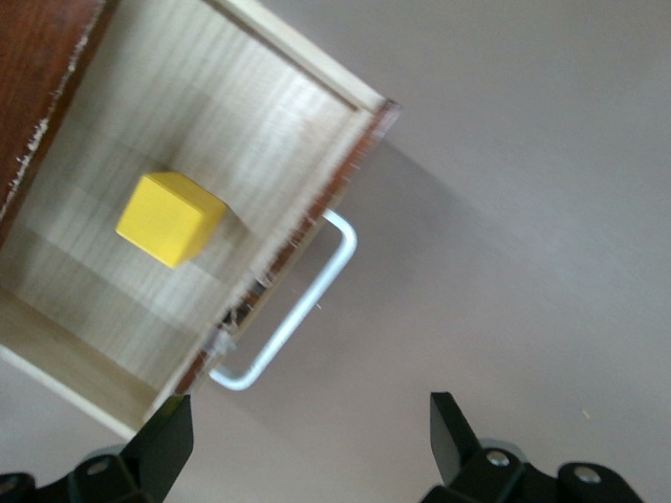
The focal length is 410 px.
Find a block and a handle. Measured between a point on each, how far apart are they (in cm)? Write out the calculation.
Block: pixel (168, 220), depth: about 27.7 cm
Handle: pixel (299, 309), depth: about 31.9 cm
Offset in the image plane: about 10.9 cm
Depth offset = 31.9 - 27.7 = 4.2 cm
Straight-line distance = sqrt(offset in the image plane^2 + depth offset^2) = sqrt(10.9^2 + 4.2^2) = 11.7 cm
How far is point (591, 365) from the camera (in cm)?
42.7
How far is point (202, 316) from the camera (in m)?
0.346
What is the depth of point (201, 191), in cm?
31.0
